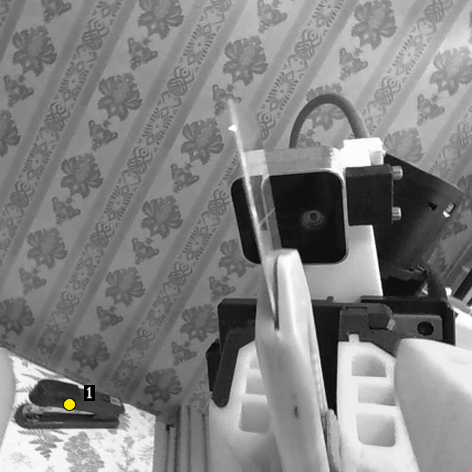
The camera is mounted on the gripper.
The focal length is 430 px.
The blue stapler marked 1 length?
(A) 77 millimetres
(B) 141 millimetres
(B) 141 millimetres
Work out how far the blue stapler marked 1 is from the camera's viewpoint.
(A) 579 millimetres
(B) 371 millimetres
(A) 579 millimetres
